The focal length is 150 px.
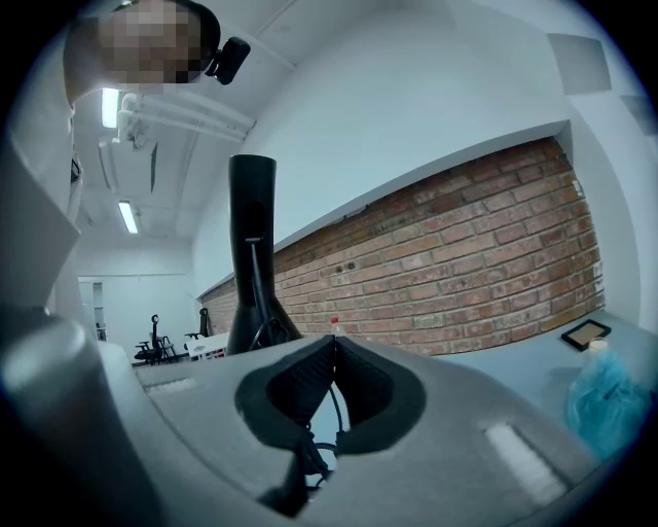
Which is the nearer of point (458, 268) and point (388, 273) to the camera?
point (458, 268)

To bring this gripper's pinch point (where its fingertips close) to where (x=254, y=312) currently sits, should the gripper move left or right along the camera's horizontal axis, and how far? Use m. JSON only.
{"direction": "left", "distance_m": 0.075}

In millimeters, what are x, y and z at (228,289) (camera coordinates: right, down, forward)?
(-1275, 357, 1699)

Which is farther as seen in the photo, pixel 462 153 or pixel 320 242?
pixel 320 242

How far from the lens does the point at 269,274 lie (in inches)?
6.01

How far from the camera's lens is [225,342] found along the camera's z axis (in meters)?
1.312

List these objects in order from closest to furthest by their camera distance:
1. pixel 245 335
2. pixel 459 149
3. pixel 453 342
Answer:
pixel 245 335, pixel 459 149, pixel 453 342

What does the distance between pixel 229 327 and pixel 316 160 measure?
7.150 feet

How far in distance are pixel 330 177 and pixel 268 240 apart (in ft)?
1.913

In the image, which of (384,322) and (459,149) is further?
(384,322)

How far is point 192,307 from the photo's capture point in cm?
300.2

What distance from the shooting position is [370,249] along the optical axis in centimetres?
65.6

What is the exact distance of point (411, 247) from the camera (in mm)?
556

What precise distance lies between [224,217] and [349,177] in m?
1.547

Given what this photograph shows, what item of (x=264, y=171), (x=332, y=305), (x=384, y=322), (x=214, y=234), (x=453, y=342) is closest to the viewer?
(x=264, y=171)

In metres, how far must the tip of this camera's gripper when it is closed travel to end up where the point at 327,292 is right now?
0.701

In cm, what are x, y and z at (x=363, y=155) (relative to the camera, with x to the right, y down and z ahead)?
(12.0, -40.2, 52.5)

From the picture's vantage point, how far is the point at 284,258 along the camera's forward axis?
1.009m

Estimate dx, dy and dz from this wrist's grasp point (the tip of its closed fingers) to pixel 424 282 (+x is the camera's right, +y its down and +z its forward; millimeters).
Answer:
(350, 28, 422)

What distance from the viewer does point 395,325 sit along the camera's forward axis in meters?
0.590

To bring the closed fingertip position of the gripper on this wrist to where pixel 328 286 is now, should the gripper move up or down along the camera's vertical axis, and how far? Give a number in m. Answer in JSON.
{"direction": "down", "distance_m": 0.080}

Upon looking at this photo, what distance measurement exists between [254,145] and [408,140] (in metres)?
1.314

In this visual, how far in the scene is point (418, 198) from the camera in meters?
0.529

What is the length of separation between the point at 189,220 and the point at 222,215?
7.650 ft

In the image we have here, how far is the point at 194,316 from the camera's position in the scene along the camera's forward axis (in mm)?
2972

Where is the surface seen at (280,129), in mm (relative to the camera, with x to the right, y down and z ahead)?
(-367, -932, 876)

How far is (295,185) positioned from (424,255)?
0.687m
